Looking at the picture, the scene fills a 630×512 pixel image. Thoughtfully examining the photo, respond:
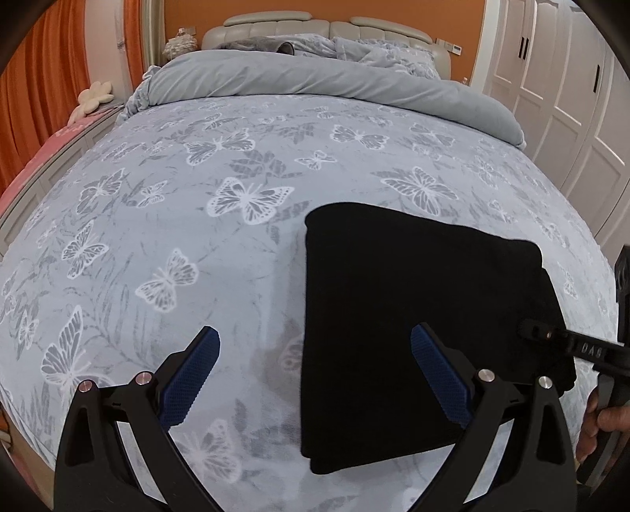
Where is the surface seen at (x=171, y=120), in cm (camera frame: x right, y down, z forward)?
(-44.0, -42.0, 56.8)

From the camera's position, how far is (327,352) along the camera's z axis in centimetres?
16.5

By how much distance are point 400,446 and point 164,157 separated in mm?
567

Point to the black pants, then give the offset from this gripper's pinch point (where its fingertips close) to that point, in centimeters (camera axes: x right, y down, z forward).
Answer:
[417, 315], offset (8.6, 1.4, 5.2)

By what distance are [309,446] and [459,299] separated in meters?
0.177

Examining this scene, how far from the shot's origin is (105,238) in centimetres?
25.3

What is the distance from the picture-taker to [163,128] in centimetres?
52.3

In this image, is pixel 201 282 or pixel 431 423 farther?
pixel 201 282

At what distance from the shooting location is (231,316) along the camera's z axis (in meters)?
0.206

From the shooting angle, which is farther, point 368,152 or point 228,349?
point 368,152

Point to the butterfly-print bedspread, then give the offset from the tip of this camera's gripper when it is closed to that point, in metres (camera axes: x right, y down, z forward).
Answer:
[236,236], offset (-0.088, -0.057, 0.137)

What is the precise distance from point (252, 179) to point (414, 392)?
33.8cm

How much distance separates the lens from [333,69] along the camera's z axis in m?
0.691

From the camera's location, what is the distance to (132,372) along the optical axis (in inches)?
6.13

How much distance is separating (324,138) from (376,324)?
402 millimetres

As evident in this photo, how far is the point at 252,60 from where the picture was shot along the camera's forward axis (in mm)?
712

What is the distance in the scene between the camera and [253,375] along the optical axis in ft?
0.571

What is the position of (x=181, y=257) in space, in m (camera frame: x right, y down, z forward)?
(-0.149, 0.001, 0.244)
